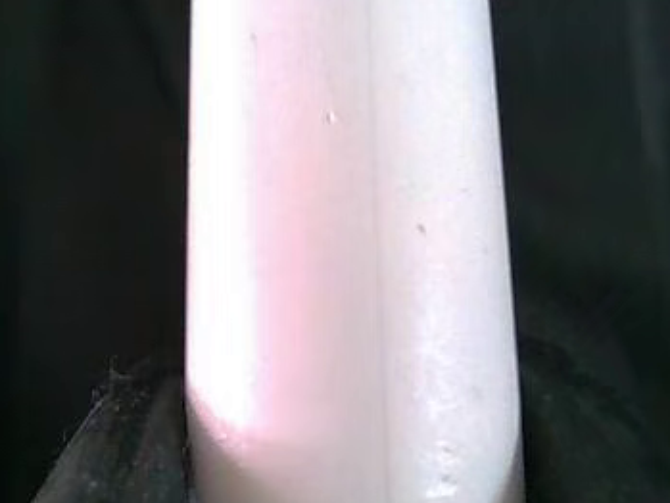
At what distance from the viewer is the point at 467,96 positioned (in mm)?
82

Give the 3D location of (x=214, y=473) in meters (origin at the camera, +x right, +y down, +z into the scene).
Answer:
(-0.011, 0.021, 0.071)

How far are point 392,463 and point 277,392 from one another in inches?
0.48

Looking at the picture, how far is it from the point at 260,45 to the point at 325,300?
2.8cm

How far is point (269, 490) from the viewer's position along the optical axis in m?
0.07

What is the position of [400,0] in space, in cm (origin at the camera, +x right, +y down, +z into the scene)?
(0.6, -2.5, 8.1)

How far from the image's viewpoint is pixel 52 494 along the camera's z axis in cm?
6.5

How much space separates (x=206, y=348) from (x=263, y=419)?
1.1 centimetres

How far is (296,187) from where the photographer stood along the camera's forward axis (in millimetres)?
76

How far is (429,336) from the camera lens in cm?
7.1

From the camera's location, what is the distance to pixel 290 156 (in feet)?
0.25

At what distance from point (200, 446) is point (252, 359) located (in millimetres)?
10

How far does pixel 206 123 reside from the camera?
8.3 cm

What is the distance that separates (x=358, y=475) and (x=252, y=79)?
40mm

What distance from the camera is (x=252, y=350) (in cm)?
7.2

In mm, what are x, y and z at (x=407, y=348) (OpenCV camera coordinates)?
(7, 9, 71)

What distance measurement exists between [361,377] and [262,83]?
31mm

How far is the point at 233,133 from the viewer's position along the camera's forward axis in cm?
7.9
